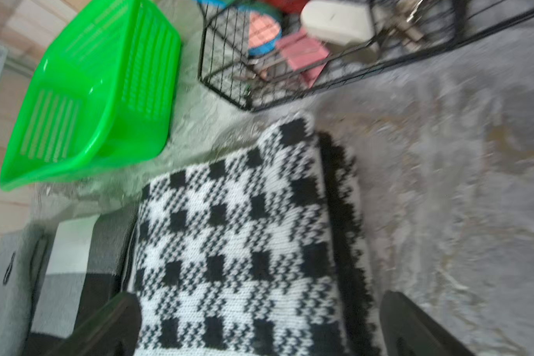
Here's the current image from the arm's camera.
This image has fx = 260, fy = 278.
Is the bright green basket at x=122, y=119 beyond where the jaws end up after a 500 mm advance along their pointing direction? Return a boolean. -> false
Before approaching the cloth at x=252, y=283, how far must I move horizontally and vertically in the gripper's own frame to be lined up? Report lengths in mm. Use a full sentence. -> To center the cloth at x=252, y=283 on the tool axis, the gripper moves 9 mm to the left and 63 mm down.
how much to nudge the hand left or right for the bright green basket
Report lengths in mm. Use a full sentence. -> The side offset from the fingertips to the bright green basket works out to 167 mm to the left.
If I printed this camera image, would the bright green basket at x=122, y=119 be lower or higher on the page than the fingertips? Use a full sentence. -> In the camera image, the bright green basket at x=122, y=119 appears higher than the fingertips.
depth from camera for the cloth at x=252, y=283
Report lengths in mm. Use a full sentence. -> The distance from the camera to the cloth at x=252, y=283 is 177 mm.
